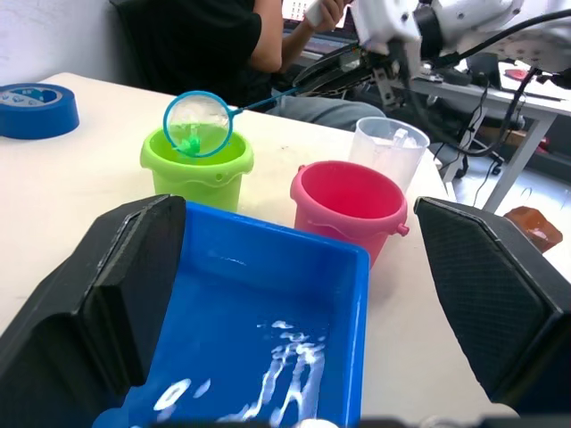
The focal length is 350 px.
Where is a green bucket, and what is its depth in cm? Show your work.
Pixel: (209, 180)
Edge pixels: (142, 150), (242, 174)
Size in the image = sqrt((242 - 142)^2 + (174 - 150)^2) = 103 px
True size ≈ 10.3 cm
Depth = focal length * true size / size in the image = 350 * 10.3 / 103 = 35.0 cm
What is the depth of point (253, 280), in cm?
33.0
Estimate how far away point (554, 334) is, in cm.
5.7
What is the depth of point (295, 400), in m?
0.25
